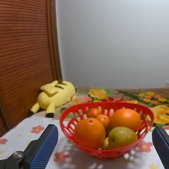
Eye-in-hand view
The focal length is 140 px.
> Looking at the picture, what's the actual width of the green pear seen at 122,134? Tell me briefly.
Width-wise, the green pear seen at 122,134 comes in at 2.4in.
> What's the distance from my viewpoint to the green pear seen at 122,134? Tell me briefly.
The green pear seen at 122,134 is at a depth of 11.0in.
